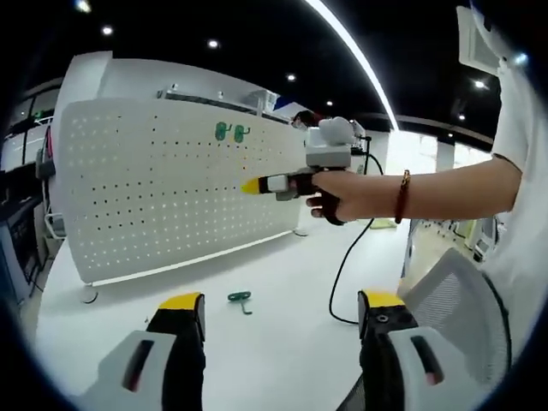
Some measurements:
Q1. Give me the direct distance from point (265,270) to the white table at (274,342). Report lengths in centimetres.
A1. 20.8 centimetres.

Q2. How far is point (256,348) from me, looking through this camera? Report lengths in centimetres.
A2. 20.8 centimetres.

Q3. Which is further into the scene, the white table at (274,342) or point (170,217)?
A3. Point (170,217).

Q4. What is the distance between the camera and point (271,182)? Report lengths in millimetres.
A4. 264 millimetres.

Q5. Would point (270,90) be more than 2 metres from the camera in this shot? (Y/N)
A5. Y.

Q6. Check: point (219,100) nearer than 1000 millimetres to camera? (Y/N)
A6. N.

